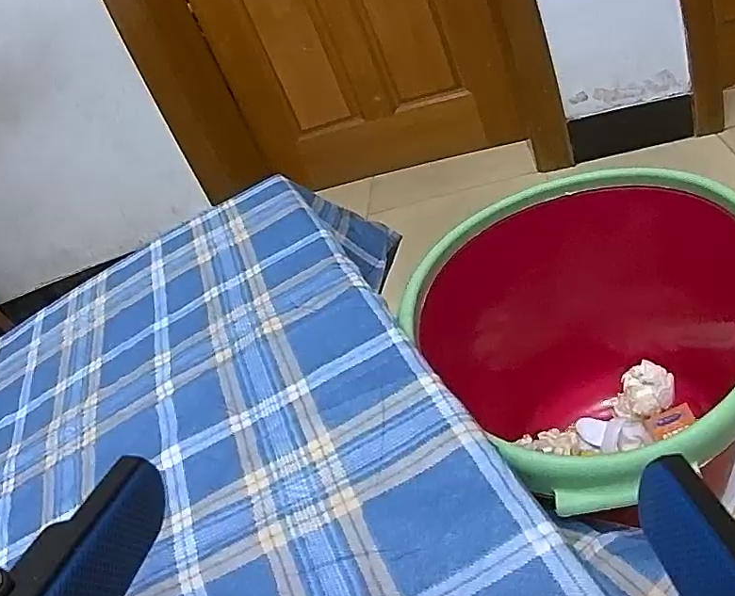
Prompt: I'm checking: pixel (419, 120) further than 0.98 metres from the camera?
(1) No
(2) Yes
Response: 2

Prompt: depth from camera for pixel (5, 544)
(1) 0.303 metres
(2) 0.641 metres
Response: 1

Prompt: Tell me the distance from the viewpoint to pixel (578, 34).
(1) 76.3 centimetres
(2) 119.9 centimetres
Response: 2

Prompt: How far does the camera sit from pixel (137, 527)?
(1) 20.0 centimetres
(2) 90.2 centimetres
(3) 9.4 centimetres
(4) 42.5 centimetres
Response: 3

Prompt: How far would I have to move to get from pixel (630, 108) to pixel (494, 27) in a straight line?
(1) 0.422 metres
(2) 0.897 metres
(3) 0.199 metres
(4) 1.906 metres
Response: 1

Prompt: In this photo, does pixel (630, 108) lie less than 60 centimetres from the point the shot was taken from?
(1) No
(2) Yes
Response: 1

